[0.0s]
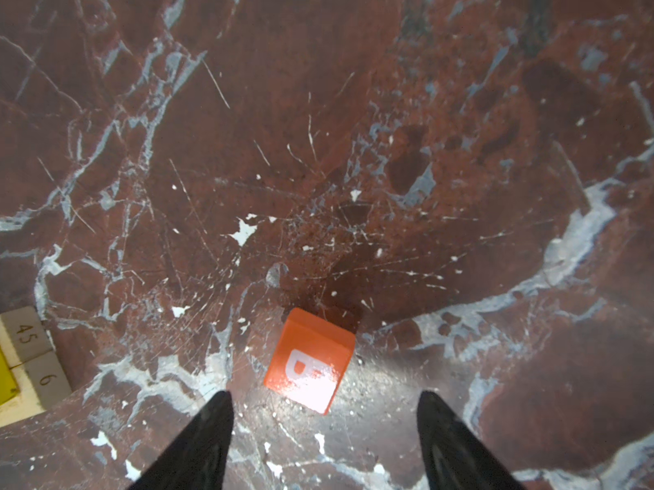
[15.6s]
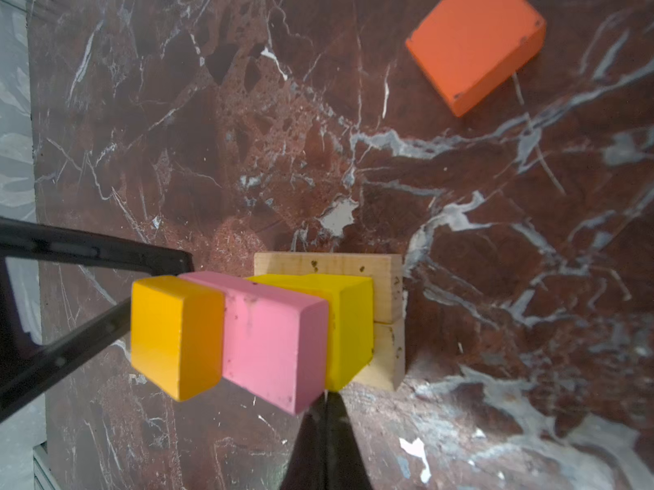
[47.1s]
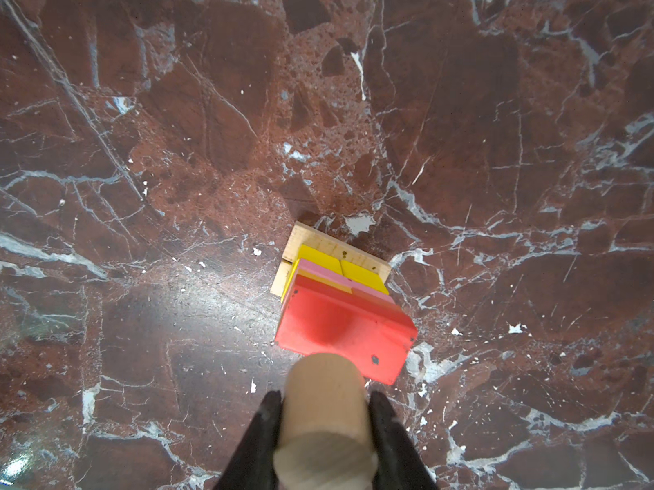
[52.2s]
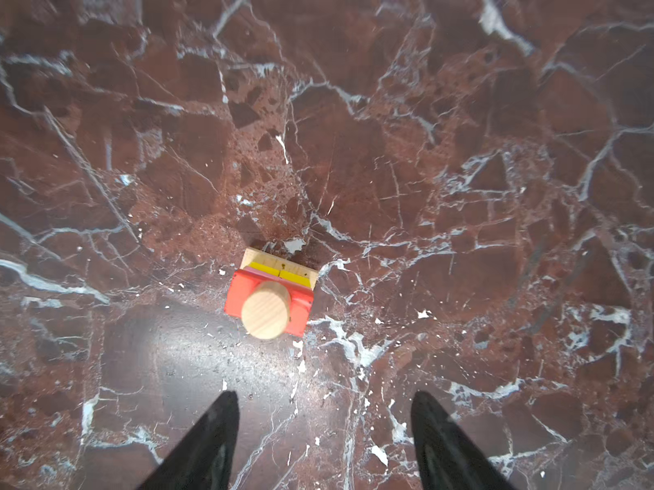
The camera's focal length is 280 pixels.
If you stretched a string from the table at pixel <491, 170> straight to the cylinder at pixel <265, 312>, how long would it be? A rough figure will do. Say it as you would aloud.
Twenty-eight centimetres.
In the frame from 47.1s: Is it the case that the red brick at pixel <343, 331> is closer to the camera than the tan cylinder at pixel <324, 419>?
No.
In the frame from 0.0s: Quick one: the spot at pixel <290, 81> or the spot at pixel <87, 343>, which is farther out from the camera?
The spot at pixel <87, 343>.
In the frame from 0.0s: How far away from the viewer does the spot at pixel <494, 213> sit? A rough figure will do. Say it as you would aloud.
Eleven centimetres.
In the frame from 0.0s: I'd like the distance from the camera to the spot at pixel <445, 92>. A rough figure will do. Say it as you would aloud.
Eleven centimetres.
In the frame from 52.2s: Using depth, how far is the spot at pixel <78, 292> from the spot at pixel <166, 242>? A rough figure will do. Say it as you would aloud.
Ten centimetres.
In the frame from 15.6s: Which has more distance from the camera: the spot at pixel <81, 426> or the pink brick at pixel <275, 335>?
The spot at pixel <81, 426>.
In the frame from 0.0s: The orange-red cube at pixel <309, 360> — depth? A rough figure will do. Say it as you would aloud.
Eleven centimetres.
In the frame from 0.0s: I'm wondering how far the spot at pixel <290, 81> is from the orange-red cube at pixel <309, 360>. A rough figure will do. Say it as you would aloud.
Eleven centimetres.
